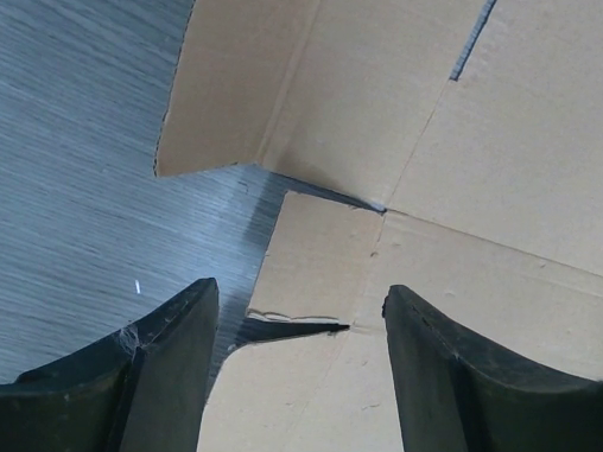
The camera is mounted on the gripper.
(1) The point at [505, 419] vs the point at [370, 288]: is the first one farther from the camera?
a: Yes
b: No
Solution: b
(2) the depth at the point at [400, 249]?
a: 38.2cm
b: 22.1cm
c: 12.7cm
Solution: b
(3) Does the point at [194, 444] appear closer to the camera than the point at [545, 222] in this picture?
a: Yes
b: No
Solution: a
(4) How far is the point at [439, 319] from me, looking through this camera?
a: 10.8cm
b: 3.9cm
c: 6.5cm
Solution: a
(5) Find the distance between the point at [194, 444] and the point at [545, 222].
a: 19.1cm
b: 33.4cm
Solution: a
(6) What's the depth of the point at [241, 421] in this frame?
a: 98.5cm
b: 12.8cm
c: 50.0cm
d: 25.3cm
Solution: d
